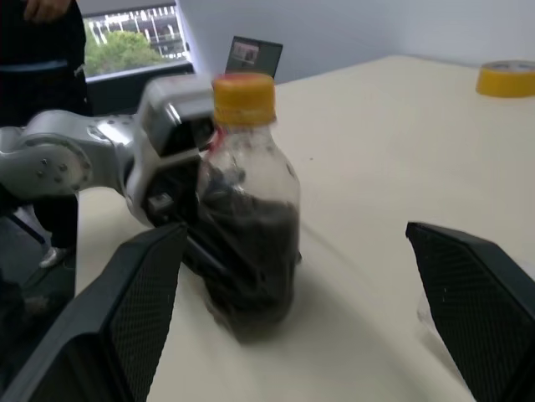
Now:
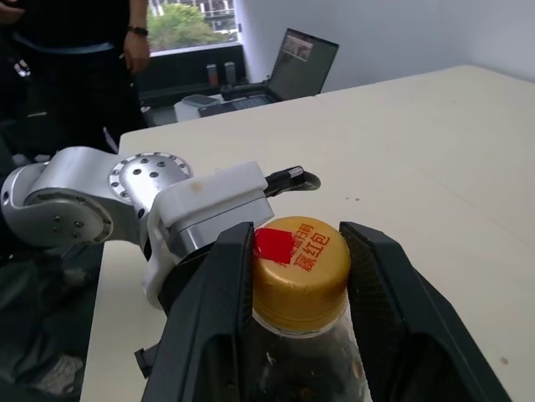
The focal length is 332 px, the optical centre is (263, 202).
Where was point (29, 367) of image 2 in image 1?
out of view
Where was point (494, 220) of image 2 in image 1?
[432, 156]
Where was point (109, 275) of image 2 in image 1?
[86, 241]
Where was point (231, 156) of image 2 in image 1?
hidden
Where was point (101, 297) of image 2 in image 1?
[81, 259]
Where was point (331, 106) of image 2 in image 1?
[282, 94]
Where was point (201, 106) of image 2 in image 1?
hidden
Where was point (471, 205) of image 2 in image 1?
[411, 149]
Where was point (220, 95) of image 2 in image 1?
hidden
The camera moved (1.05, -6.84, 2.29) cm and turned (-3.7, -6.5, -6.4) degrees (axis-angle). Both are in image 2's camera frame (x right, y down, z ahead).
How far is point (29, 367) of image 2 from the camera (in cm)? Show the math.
In image 1: out of view, so can't triangulate
Estimated depth ~ 77.8 cm
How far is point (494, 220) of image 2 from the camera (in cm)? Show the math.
In image 1: (432, 156)
Lens distortion: small
Corrected for the turn = (432, 156) rotated by (3.7, 6.5, 6.4) degrees = (490, 153)
Shift in y = 153 - 220 = -67 px
Pixels from centre = 153 - 202 = -49 px
Depth = (focal length * move down - pixels from centre * move ahead) / shift = (332 * (-6.84) - (-49) * 2.29) / (-67) = (-2270.88 - (-112.21)) / (-67) = -2158.67 / (-67) = 32.2 cm
